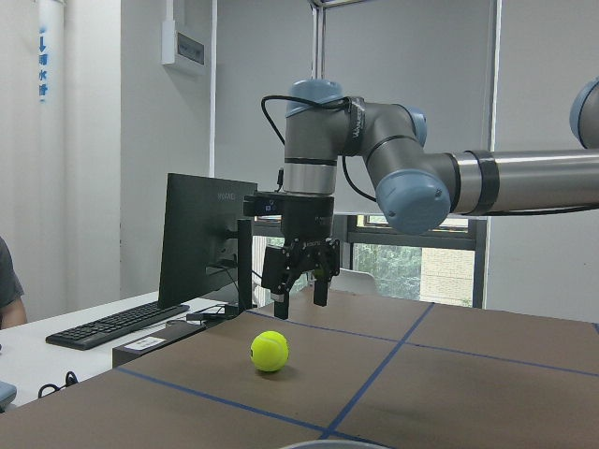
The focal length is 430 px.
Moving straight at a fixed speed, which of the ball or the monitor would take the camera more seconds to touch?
the monitor
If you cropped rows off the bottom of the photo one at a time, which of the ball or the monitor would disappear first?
the ball
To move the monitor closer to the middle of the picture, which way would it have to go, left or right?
right
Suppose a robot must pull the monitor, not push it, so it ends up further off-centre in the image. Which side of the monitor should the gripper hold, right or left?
left
